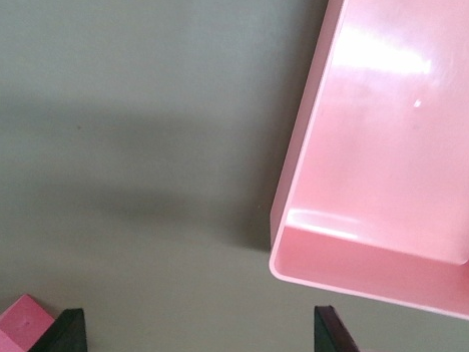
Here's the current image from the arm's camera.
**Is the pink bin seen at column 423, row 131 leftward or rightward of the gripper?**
right

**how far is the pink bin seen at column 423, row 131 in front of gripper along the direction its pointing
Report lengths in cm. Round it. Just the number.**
22

